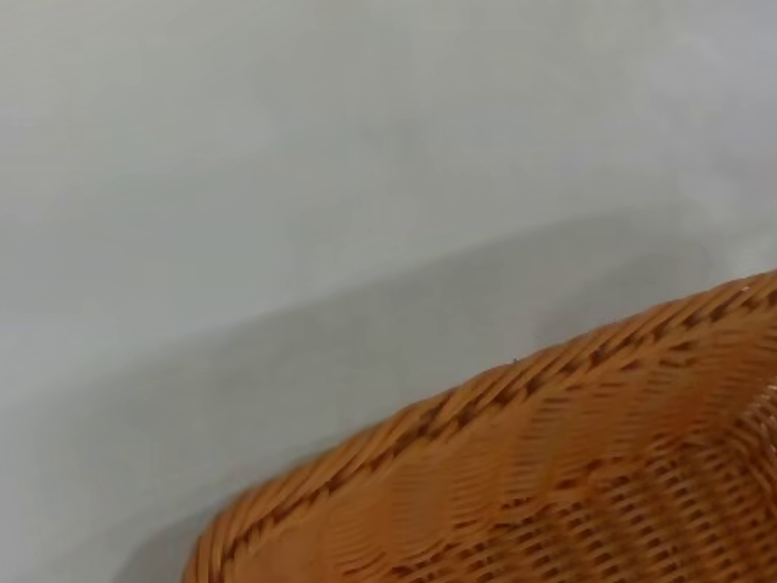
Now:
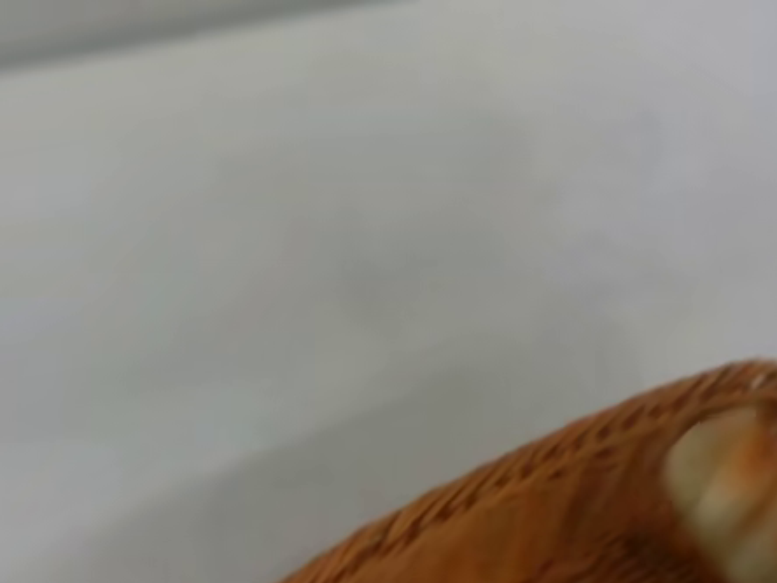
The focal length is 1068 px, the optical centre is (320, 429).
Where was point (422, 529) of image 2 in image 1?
[476, 414]
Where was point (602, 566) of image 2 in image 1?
[652, 470]
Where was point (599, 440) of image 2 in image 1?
[683, 330]
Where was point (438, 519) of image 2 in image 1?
[495, 403]
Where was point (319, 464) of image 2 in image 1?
[349, 328]
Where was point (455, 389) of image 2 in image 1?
[508, 258]
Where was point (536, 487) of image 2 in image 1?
[606, 377]
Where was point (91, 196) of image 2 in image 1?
out of view
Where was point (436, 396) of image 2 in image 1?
[486, 264]
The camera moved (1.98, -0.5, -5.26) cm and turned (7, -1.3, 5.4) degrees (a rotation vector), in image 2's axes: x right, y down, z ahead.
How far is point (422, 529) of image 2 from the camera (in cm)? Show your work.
Match in image 1: (476, 414)
Lens distortion: small
Without the rotation = (476, 414) rotated by (-7, 1.3, -5.4) degrees = (506, 529)
Shift in x = 506 − 422 = 84 px
Pixels from centre = 506 − 320 = 186 px
Depth = (focal length × move right − pixels from centre × move ahead) ÷ shift = (1068 × 1.98 − 186 × (-5.26)) ÷ 84 = (2114.64 − (-978.36)) ÷ 84 = 3093 ÷ 84 = 36.8 cm
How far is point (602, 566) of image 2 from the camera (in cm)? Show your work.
Match in image 1: (652, 470)
Lens distortion: small
Without the rotation = (652, 470) rotated by (-7, 1.3, -5.4) degrees = (691, 569)
Shift in x = 691 − 602 = 89 px
Pixels from centre = 691 − 320 = 371 px
Depth = (focal length × move right − pixels from centre × move ahead) ÷ shift = (1068 × 1.98 − 371 × (-5.26)) ÷ 89 = (2114.64 − (-1951.46)) ÷ 89 = 4066.1 ÷ 89 = 45.7 cm
